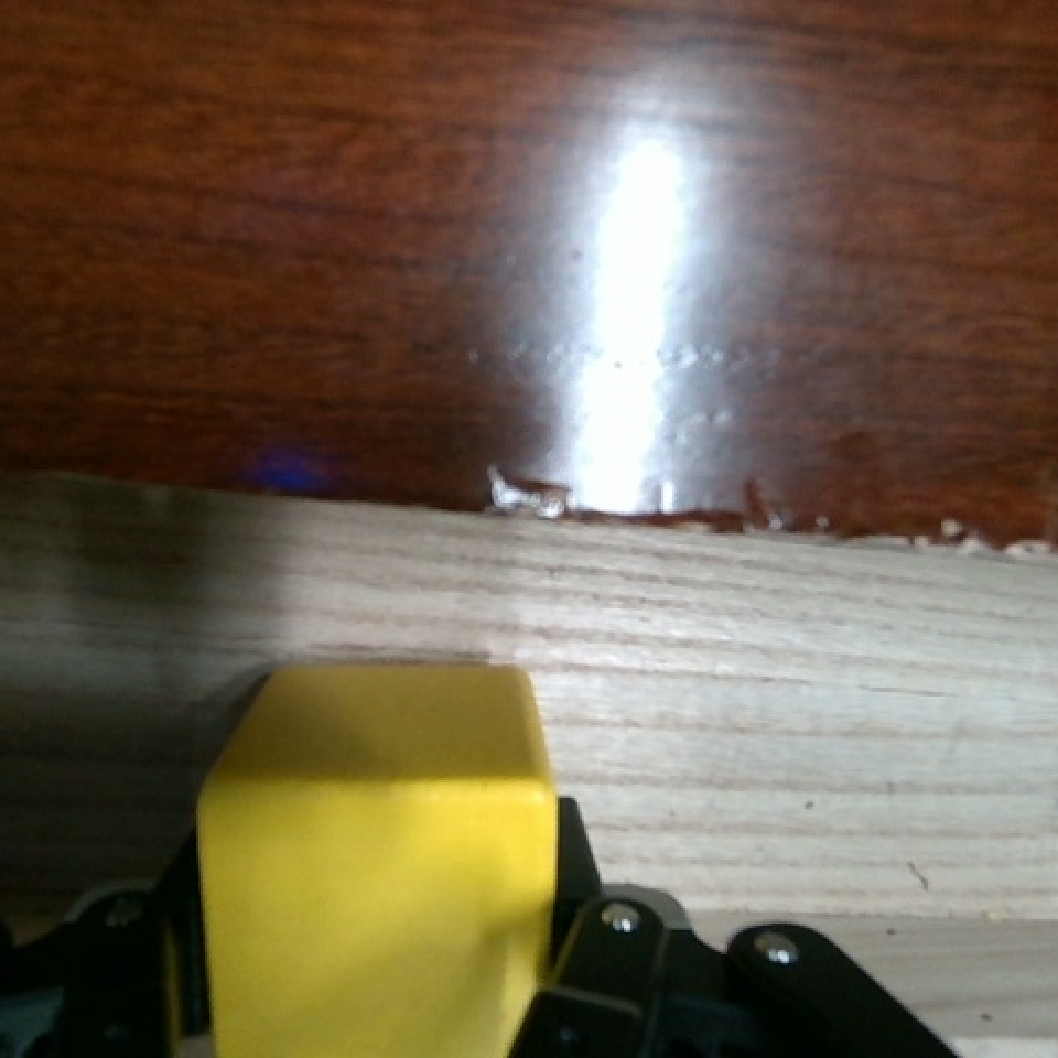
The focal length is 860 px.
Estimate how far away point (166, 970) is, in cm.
10.9
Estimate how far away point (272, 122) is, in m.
0.07
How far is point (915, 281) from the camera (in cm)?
8.5
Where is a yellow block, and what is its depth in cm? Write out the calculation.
Location: (375, 810)
Edge pixels: (201, 862), (554, 862)
Size in the image = 554 - 201 = 353 px
Actual size ≈ 4.9 cm
Depth = focal length × actual size / size in the image = 860 × 4.9 / 353 = 11.9 cm
